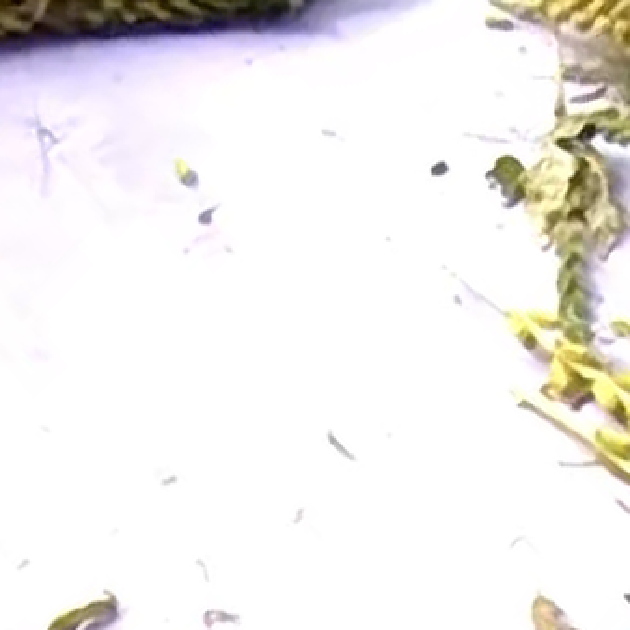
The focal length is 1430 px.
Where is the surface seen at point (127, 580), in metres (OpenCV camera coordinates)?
(-0.131, 0.186, 0.992)

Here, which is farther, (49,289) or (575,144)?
(575,144)

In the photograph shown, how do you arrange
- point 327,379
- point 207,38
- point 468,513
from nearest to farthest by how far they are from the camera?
point 468,513, point 327,379, point 207,38

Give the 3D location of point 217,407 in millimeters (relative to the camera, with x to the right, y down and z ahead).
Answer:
(-78, 74, 1143)

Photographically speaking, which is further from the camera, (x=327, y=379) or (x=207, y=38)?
(x=207, y=38)

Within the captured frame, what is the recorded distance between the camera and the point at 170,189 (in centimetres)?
133.8

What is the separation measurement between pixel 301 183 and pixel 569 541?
1.520 ft

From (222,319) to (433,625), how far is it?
363 mm

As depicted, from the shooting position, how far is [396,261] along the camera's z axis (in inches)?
50.20

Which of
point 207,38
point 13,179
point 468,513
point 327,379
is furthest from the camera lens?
point 207,38

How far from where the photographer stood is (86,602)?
969mm

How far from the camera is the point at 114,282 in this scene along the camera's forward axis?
4.128 feet

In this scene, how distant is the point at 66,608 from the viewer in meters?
0.965

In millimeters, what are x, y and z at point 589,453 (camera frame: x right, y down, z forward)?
(212, 108, 1123)

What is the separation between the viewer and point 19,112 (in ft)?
4.596

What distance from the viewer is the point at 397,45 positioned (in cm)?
159.5

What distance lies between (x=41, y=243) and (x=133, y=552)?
384 millimetres

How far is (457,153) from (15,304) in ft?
1.491

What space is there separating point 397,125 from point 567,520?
0.519 metres

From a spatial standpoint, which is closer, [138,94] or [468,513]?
[468,513]

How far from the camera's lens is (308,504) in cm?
106.1

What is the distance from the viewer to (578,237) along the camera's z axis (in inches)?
51.07

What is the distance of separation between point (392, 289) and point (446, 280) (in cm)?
4.9
